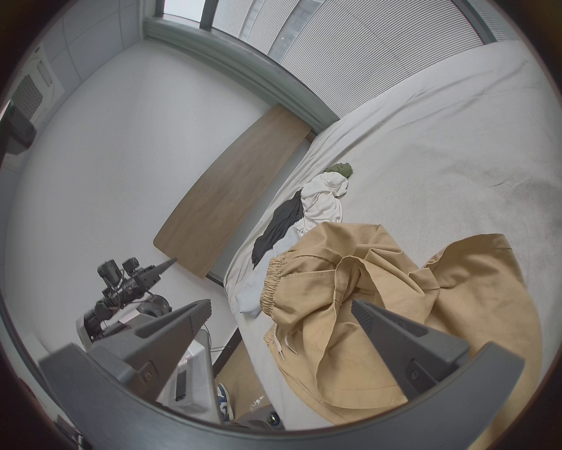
The distance between the lens and the point at (x=335, y=97) is 95.8 centimeters.
The distance separating the point at (x=235, y=173) and the point at (x=303, y=143) is roughly 73.9 centimeters.
As the crow flies, the point at (x=289, y=279) to the point at (x=416, y=250) is 19.5 centimeters.
The distance between the lens and the point at (x=235, y=173) is 96.5 centimeters.
The scene depth at the point at (x=303, y=143) is 129.3 centimeters.
The scene depth at the point at (x=153, y=177) is 79.8 centimeters.
